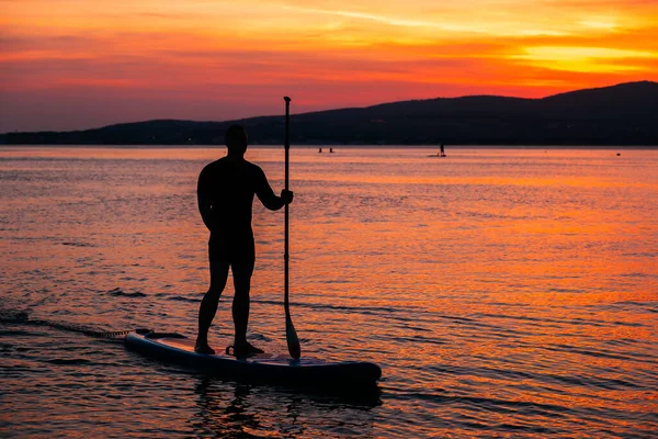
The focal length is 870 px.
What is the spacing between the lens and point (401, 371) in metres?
10.2

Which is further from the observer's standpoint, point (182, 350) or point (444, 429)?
point (182, 350)

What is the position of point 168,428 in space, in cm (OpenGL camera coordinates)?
(-149, -194, -811)

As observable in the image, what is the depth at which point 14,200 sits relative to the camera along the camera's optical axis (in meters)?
45.9

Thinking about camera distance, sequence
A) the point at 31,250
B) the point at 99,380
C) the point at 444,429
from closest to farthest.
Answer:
1. the point at 444,429
2. the point at 99,380
3. the point at 31,250

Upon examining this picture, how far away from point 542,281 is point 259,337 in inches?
304

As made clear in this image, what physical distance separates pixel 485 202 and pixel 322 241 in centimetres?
2387

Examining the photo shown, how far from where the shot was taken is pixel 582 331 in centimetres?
1259

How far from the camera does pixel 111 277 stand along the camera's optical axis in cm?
1806

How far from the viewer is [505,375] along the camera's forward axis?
32.9 ft

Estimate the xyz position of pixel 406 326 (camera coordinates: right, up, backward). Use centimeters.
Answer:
(114, -158, -1291)

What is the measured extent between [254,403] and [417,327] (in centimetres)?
444

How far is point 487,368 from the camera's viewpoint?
10352 millimetres

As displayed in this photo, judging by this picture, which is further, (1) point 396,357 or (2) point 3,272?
(2) point 3,272

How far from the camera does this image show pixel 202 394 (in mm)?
9219

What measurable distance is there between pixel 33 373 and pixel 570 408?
593 centimetres

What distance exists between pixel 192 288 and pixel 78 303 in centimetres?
247

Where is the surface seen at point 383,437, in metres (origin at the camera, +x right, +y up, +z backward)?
(0.49, -1.97, -7.91)

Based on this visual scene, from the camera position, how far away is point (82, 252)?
2239cm

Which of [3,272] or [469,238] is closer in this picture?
[3,272]

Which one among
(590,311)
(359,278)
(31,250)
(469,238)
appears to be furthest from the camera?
(469,238)

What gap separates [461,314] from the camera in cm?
1388

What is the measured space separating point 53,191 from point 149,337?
48393 mm
